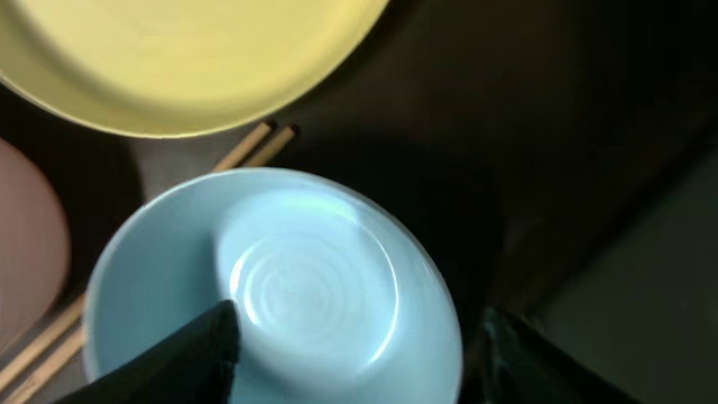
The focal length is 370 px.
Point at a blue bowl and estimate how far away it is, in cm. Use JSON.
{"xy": [303, 269], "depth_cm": 15.1}
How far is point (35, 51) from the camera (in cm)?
14.2
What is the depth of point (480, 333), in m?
0.15
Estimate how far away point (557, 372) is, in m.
0.06
